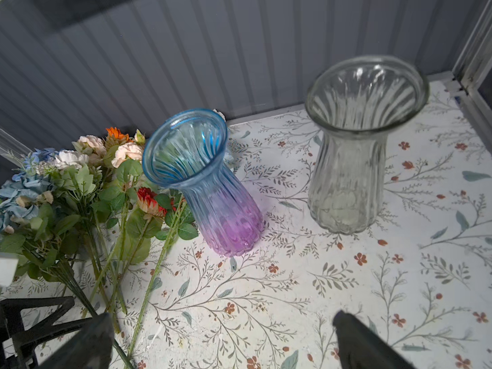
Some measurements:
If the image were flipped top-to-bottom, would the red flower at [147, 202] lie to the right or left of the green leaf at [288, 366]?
Left.
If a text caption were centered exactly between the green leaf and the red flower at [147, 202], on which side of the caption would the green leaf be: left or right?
Right.
